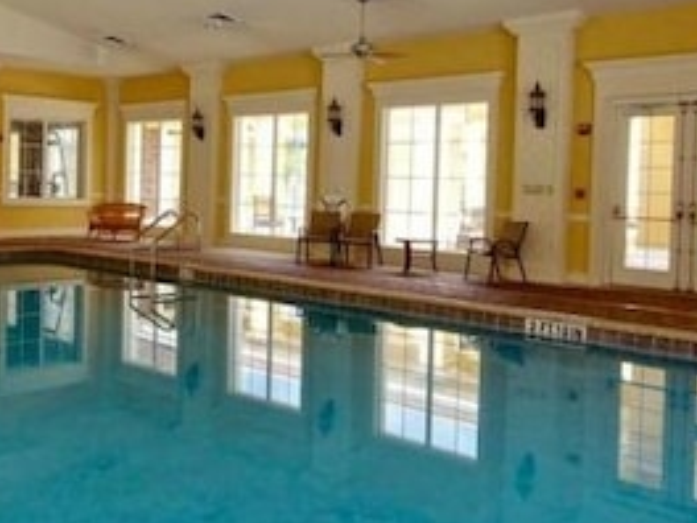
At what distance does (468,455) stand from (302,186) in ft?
24.0

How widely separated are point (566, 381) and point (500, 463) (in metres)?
1.60

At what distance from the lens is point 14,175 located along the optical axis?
39.9ft

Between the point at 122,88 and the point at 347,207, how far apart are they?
4859 mm

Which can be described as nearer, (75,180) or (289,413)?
(289,413)

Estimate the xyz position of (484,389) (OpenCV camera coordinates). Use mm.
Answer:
(793, 763, 5487)

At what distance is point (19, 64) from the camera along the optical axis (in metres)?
11.7

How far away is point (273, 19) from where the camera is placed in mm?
9706

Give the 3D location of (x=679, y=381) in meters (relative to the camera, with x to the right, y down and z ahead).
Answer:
(2.03, 0.73, 5.82)

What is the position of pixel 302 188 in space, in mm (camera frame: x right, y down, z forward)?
(-639, -965, 11269)

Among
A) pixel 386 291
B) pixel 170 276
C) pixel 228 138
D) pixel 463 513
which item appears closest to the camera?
pixel 463 513

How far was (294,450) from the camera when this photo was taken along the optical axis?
4.23m

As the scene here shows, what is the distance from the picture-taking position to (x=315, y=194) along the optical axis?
36.0ft

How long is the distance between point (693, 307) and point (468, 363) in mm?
2518

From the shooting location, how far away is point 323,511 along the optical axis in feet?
11.6

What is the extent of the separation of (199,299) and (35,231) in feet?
17.8

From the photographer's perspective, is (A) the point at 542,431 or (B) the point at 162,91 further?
(B) the point at 162,91

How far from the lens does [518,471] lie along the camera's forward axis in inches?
164

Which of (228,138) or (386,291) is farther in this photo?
(228,138)

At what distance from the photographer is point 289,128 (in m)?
11.3

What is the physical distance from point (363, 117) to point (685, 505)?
7.31m

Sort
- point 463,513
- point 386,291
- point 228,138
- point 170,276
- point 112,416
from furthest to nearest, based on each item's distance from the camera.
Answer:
point 228,138, point 170,276, point 386,291, point 112,416, point 463,513

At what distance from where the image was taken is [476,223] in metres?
9.79
